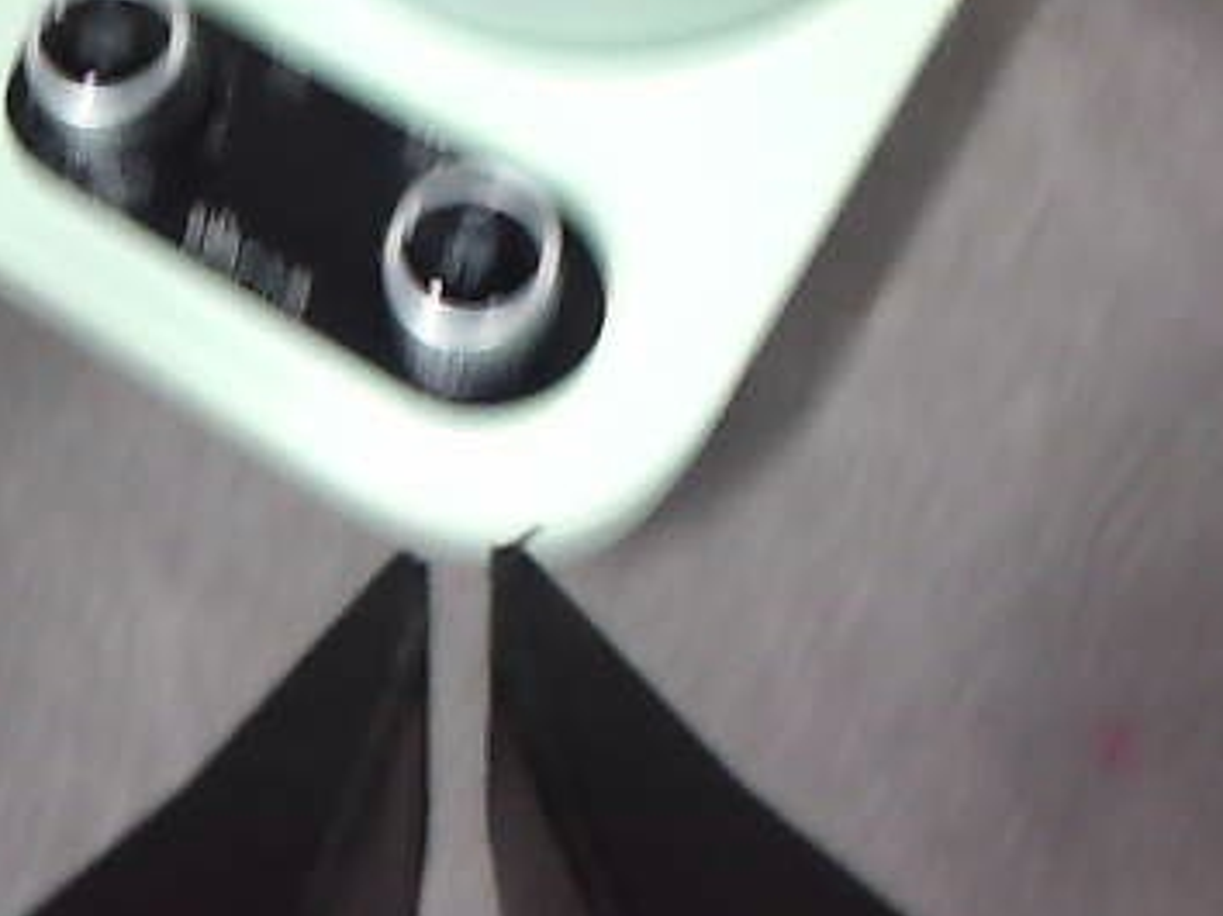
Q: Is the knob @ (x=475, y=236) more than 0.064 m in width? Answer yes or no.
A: No
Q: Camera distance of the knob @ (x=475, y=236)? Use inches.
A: 11.2
